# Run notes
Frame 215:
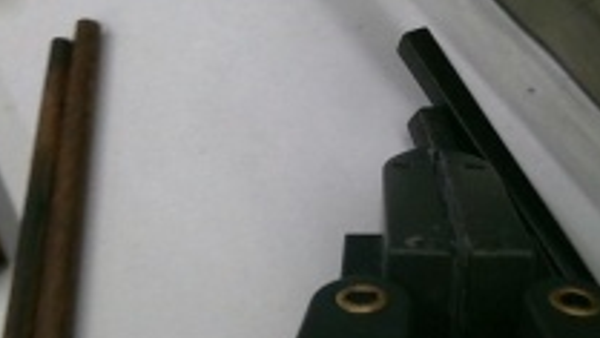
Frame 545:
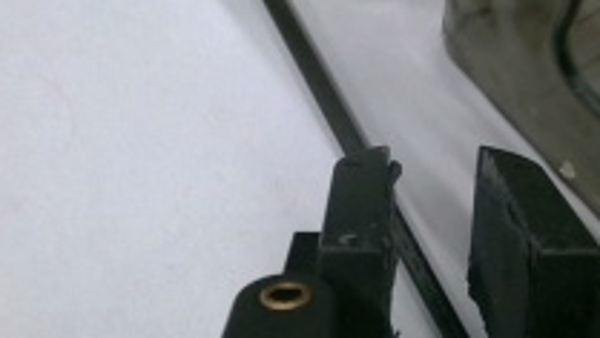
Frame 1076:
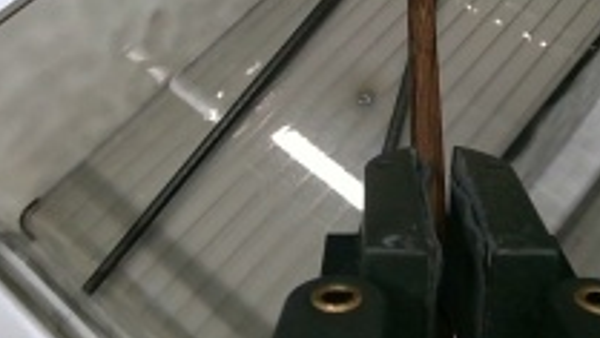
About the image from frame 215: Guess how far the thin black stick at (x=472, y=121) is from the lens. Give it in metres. ~0.107 meters
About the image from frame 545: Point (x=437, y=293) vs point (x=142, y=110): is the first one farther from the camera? no
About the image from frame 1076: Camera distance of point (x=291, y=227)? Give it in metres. ~0.236 meters
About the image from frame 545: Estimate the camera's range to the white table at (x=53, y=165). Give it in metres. ~0.151 meters
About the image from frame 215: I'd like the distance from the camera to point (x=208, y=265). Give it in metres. ~0.112 meters
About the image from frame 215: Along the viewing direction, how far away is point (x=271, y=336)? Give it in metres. ~0.107 meters
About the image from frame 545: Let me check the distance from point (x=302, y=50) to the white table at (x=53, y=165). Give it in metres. ~0.064 meters
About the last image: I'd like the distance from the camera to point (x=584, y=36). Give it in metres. ~0.255 meters
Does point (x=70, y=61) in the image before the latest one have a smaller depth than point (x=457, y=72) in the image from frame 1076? yes
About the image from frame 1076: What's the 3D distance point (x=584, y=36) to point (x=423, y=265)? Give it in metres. ~0.224 meters
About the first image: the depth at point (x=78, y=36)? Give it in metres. ~0.129 meters
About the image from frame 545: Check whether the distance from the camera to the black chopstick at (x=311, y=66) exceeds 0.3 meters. no
